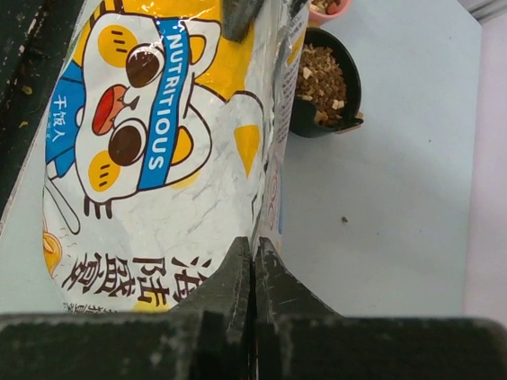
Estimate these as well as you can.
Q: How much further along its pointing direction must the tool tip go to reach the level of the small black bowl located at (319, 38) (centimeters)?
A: Roughly 37.9cm.
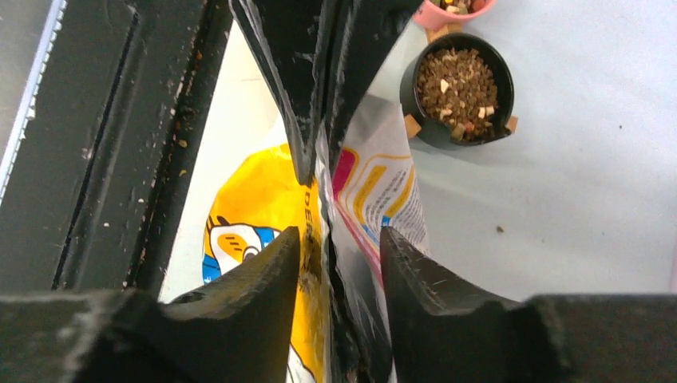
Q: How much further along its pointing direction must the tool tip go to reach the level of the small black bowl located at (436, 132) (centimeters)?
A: Roughly 20.3cm.
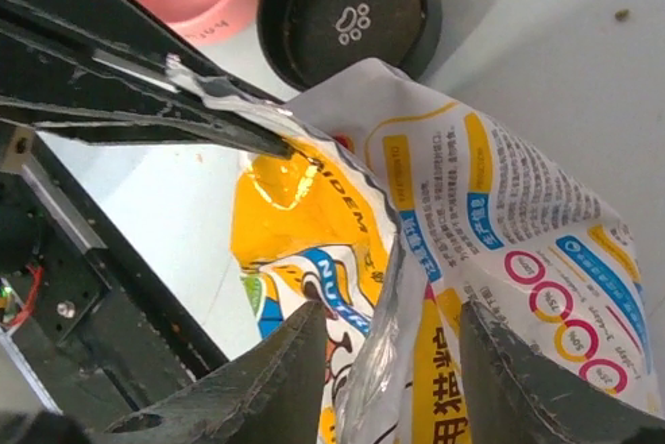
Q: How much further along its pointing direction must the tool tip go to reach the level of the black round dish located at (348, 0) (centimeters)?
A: Roughly 32.4cm.
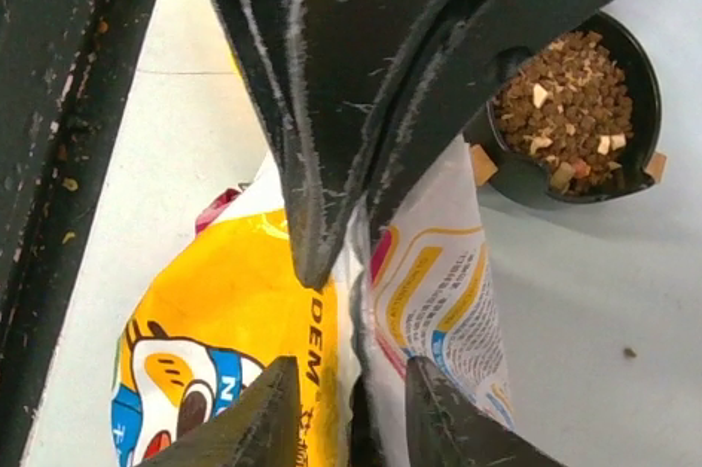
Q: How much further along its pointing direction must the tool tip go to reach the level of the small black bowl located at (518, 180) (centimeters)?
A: Roughly 22.4cm.
